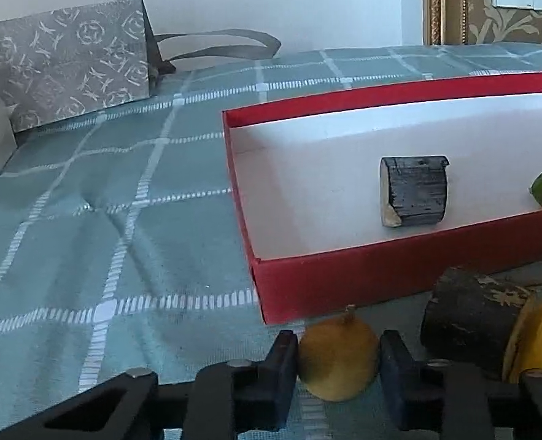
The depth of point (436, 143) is 313mm.
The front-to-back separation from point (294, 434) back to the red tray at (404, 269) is 38mm.
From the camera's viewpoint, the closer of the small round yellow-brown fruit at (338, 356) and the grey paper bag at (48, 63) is the small round yellow-brown fruit.
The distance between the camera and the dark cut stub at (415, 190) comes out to 213mm.
